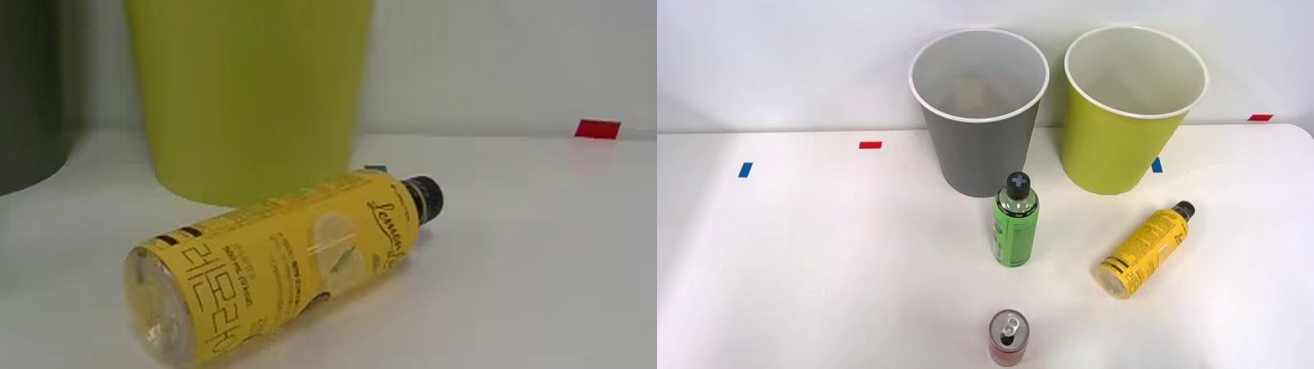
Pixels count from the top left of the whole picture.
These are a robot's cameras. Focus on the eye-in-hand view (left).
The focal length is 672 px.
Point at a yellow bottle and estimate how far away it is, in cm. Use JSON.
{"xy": [277, 269], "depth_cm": 31.9}
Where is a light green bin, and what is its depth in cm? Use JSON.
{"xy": [250, 16], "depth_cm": 41.4}
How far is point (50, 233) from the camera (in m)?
0.44
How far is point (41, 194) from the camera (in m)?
0.49
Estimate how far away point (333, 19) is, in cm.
43.9
